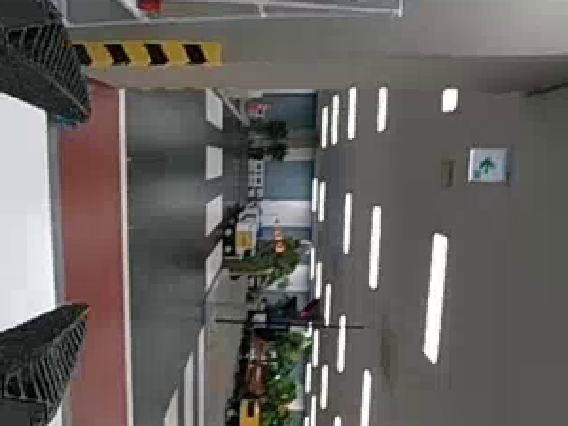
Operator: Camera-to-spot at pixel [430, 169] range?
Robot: About 4.43 m
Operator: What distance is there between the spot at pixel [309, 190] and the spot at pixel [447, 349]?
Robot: About 11.55 m
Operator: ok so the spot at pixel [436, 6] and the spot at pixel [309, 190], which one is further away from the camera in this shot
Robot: The spot at pixel [309, 190]
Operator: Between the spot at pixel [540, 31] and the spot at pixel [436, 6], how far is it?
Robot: About 0.47 m
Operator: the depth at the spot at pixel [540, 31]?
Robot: About 1.91 m
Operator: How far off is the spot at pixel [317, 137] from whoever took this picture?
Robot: About 15.07 m
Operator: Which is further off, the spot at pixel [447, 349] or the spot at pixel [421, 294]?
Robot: The spot at pixel [421, 294]
